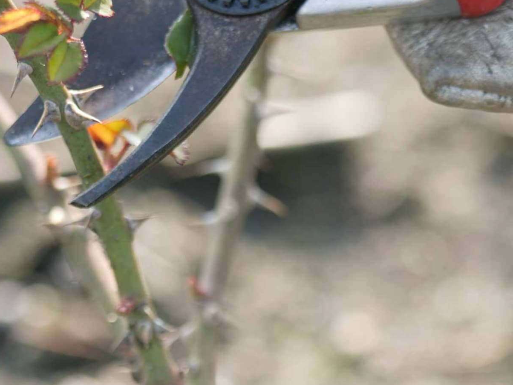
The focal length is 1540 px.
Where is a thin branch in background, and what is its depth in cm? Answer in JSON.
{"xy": [227, 232], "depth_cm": 41.6}
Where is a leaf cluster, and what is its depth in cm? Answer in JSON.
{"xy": [67, 1], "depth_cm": 26.6}
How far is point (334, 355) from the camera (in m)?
0.493
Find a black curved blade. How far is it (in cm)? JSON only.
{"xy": [121, 42], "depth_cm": 31.8}
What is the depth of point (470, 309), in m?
0.506
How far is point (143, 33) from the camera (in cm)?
31.8
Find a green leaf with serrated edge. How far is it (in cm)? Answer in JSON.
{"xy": [182, 42], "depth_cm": 30.7}
